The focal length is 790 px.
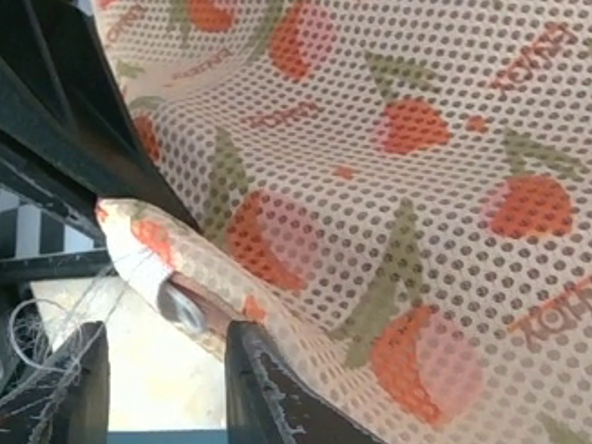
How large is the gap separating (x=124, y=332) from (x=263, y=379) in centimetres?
34.3

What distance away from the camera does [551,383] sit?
0.496 ft

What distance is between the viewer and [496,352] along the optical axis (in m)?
0.156

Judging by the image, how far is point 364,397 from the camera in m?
0.158

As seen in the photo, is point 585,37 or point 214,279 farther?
point 585,37

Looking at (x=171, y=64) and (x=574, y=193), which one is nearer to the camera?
(x=574, y=193)

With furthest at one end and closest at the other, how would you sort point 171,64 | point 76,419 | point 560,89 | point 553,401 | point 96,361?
point 171,64 → point 560,89 → point 553,401 → point 96,361 → point 76,419

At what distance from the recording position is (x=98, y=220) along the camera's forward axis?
17.6cm

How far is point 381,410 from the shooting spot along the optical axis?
157mm

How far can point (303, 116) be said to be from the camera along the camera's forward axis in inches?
8.24

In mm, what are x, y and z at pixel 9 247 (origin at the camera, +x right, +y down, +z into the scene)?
(-198, 18, 519)

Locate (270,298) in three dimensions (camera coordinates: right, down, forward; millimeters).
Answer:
(-6, 15, 158)

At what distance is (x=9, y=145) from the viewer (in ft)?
0.557

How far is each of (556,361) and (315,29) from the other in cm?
11.3

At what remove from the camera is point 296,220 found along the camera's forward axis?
0.600 ft

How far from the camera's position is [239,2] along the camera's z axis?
23.5cm

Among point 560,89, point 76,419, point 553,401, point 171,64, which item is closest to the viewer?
point 76,419

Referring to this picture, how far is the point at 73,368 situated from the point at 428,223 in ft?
0.294

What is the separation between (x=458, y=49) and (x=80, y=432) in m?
0.146

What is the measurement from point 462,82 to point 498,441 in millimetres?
90

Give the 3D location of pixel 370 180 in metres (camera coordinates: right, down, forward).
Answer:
(0.016, -0.010, 0.186)

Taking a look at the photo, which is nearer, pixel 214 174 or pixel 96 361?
pixel 96 361
